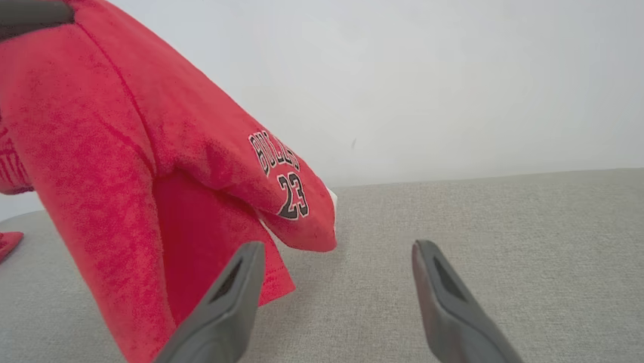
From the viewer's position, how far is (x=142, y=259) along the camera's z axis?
15.3cm

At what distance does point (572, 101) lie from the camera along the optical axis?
50.3 centimetres

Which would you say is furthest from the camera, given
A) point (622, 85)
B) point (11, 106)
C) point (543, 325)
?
point (622, 85)

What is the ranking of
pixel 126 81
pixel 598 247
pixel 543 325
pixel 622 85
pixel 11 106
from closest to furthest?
pixel 11 106, pixel 126 81, pixel 543 325, pixel 598 247, pixel 622 85

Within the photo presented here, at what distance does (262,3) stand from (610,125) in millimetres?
525

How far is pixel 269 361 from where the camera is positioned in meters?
0.260

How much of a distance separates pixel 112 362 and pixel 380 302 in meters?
0.216

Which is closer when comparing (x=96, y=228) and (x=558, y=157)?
(x=96, y=228)

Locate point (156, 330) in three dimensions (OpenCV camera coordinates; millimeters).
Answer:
(-67, 61, 149)

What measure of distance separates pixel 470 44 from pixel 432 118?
112 mm

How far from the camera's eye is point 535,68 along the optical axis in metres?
0.495

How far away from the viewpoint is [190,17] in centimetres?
55.9

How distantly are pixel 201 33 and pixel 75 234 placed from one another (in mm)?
488

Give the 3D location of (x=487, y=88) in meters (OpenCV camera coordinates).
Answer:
(0.236, -0.132, 0.521)

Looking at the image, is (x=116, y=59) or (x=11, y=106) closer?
(x=11, y=106)

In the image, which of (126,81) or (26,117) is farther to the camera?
(126,81)

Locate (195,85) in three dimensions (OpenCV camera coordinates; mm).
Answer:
(-62, -47, 190)

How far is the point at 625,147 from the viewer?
0.515 meters

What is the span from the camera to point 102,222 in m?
0.148

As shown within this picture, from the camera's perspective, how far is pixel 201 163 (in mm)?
181

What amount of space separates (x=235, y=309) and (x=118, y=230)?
0.306 feet

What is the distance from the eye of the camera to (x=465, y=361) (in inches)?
2.72

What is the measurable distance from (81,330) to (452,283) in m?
0.352
